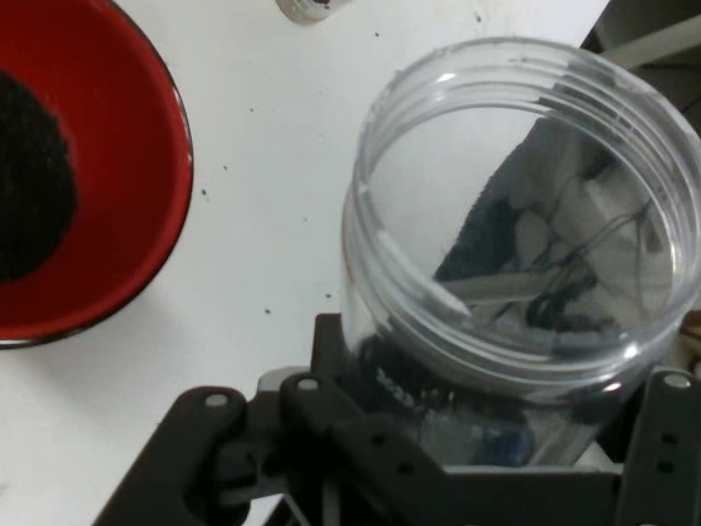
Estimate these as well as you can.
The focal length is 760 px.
Question: Give an estimate of the distance between the surface at [611, 28] and the surface at [277, 136]. No need to be exact.
Answer: 1029mm.

Question: I'd like the distance from the camera to the surface at [58, 146]. No need to be exact.
Answer: 341mm.

Question: Does the surface at [103, 310] or the surface at [611, 28] sit farther from the camera?
Answer: The surface at [611, 28].

Question: Would the surface at [136, 186] be more than 800mm from the camera in this shot?
Answer: No.

